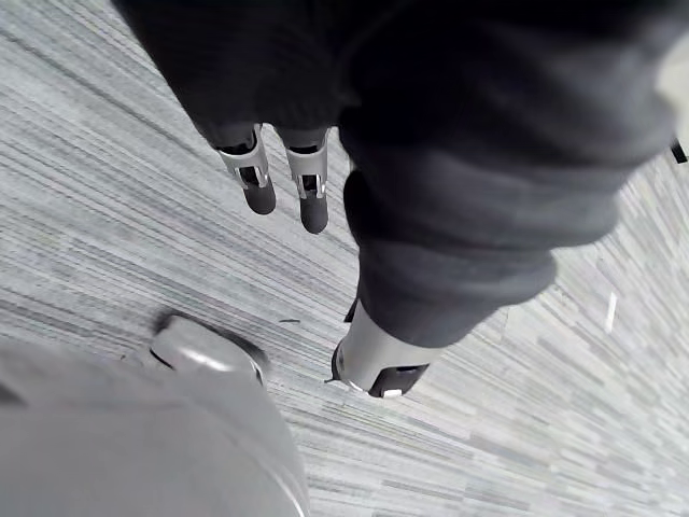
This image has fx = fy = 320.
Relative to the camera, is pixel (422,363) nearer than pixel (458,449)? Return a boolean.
True
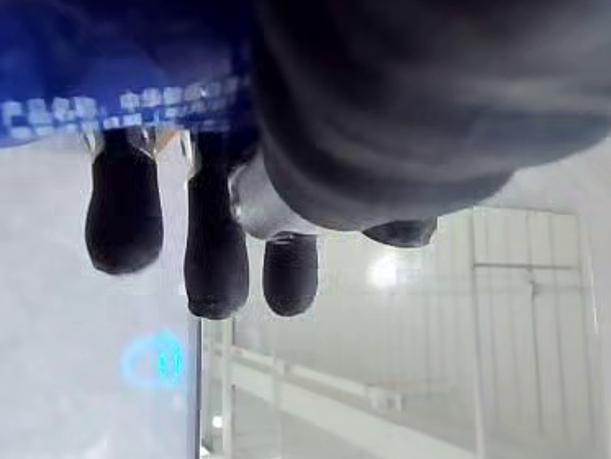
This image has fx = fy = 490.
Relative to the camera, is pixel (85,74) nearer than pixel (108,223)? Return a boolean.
True
